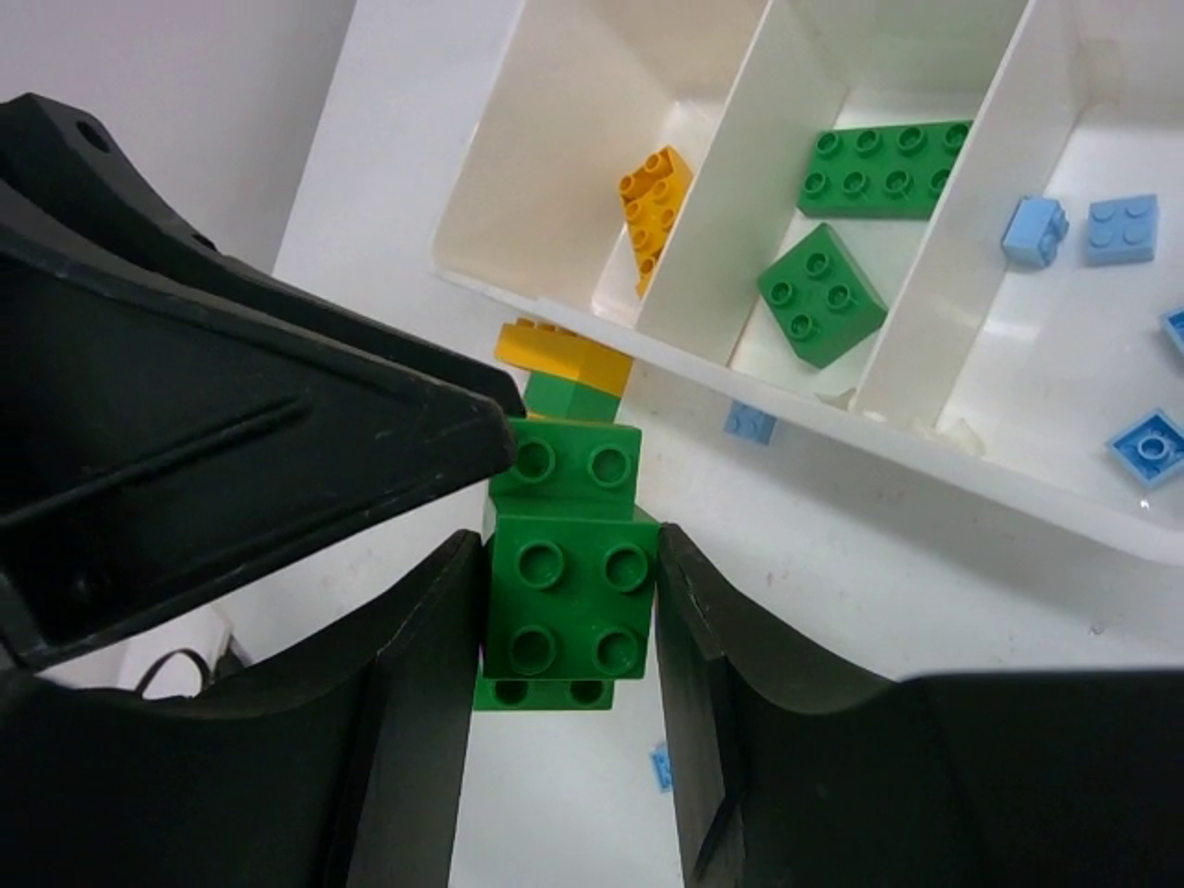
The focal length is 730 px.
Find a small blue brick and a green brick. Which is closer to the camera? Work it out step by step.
Small blue brick: at (1123, 226), depth ≈ 20.7 cm
Green brick: at (877, 171), depth ≈ 26.0 cm
Compare the depths: 20.7 < 26.0
Answer: small blue brick
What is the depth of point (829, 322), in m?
0.252
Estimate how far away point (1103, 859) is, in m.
0.029
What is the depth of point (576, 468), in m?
0.151
